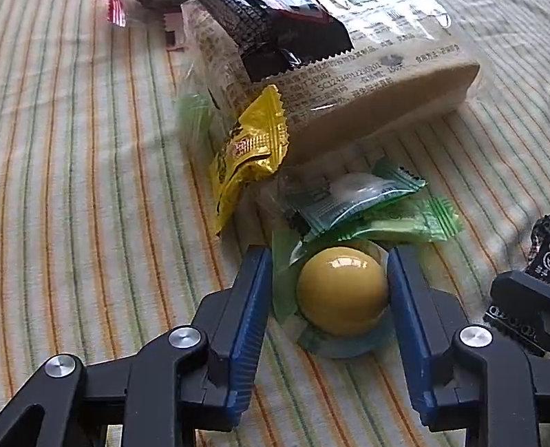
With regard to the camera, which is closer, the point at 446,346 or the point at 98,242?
the point at 446,346

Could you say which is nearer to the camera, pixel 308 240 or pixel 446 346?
pixel 446 346

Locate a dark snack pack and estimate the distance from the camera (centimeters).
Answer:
[263, 4], 12.0 centimeters

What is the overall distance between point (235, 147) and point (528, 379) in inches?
3.68

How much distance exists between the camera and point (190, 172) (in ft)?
0.496

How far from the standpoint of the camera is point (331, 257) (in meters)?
0.118

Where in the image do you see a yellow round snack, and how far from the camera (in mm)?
(342,290), 113 mm

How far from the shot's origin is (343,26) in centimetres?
13.3

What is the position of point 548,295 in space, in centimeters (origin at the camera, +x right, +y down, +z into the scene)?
(8.1, 2.6, 10.9)

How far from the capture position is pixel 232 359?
3.18 inches

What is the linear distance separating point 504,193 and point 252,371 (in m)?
0.131

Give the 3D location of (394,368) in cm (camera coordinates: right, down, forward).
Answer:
(3.5, 4.6, 12.3)

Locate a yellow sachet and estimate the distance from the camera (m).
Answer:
(249,152), 0.114 m

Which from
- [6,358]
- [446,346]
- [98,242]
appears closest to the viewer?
[446,346]

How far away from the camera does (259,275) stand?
0.109m

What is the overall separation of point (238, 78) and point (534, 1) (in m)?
0.288

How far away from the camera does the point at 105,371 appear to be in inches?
3.18

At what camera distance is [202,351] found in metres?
0.083

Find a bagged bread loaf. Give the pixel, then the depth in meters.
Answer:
(359, 76), 0.139 meters

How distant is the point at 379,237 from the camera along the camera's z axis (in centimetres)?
13.3

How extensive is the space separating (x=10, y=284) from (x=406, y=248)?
126 millimetres
